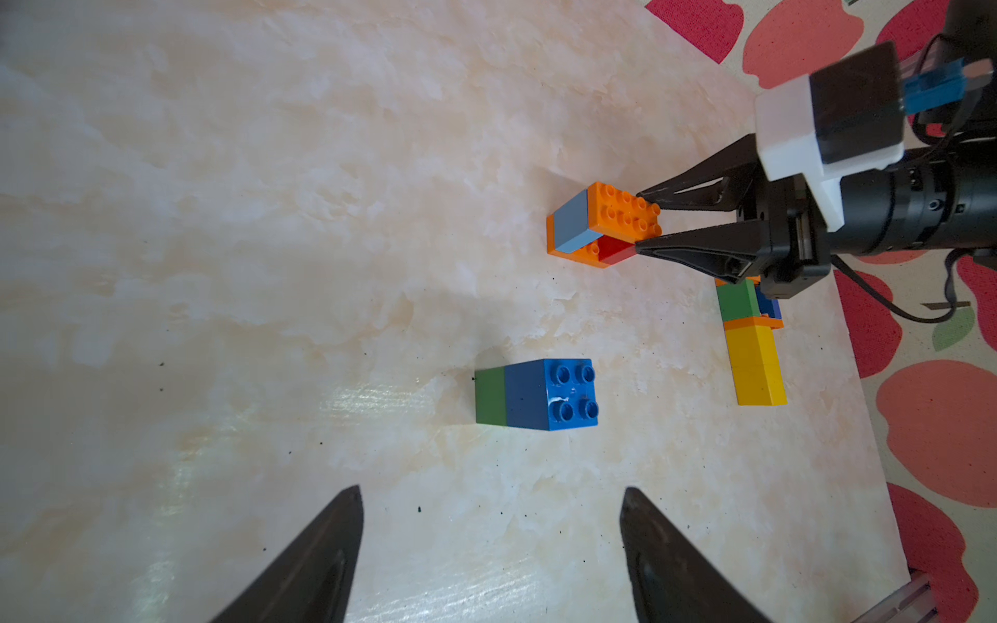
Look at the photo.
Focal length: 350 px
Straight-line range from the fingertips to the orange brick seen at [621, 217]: 0.210 m.
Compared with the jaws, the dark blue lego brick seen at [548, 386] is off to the right.
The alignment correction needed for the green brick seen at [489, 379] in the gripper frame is 0.001 m left and 0.048 m down.
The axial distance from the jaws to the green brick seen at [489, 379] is 0.111 m.
